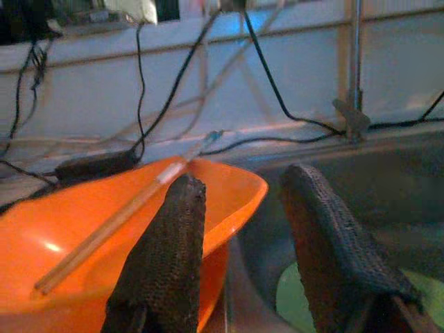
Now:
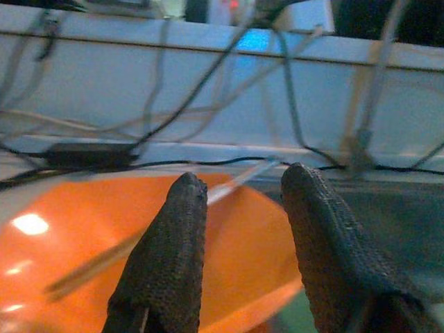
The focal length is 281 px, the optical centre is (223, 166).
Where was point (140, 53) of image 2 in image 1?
[121, 62]
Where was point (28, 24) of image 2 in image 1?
[21, 59]
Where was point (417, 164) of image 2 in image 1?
[426, 114]
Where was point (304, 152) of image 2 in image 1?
[299, 124]
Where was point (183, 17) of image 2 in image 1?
[157, 19]
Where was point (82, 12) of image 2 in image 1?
[63, 38]
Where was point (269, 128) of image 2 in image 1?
[259, 108]
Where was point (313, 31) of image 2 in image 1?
[277, 3]
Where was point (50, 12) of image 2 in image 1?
[37, 43]
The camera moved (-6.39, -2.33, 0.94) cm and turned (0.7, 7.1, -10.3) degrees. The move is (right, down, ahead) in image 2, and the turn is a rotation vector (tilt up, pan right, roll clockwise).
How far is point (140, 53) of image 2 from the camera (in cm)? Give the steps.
In image 1: (121, 62)
Lens distortion: small
Without the rotation = (121, 62) rotated by (-0.7, -7.1, 10.3) degrees = (102, 40)
Parallax in x = 102 - 140 = -38 px
Pixels from centre = 102 - 223 = -121 px
Depth = (focal length * move right - pixels from centre * move ahead) / parallax = (281 * (-6.39) - (-121) * 0.94) / (-38) = (-1795.59 - (-113.74)) / (-38) = -1681.85 / (-38) = 44.3 cm
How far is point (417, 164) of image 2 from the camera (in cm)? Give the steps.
In image 1: (426, 114)
Lens distortion: small
Without the rotation = (426, 114) rotated by (-0.7, -7.1, 10.3) degrees = (382, 153)
Parallax in x = 382 - 417 = -35 px
Pixels from centre = 382 - 223 = 159 px
Depth = (focal length * move right - pixels from centre * move ahead) / parallax = (281 * (-6.39) - 159 * 0.94) / (-35) = (-1795.59 - 149.46) / (-35) = -1945.05 / (-35) = 55.6 cm
